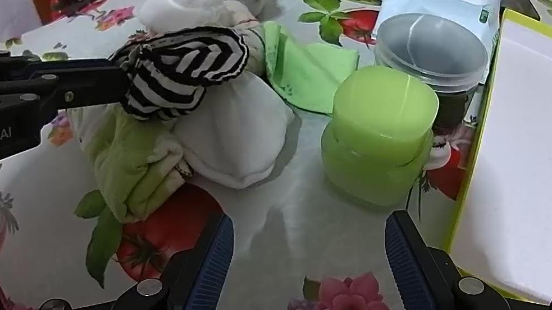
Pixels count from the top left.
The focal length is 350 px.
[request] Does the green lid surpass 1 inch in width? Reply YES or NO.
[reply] YES
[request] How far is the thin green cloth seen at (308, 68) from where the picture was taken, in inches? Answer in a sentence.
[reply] The range from the camera to the thin green cloth seen at (308, 68) is 9.8 inches.
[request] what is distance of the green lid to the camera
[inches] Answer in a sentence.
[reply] The camera depth at the green lid is 5.8 inches.
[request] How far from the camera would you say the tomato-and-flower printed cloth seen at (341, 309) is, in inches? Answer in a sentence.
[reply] The estimated depth of the tomato-and-flower printed cloth seen at (341, 309) from the camera is 5.8 inches.
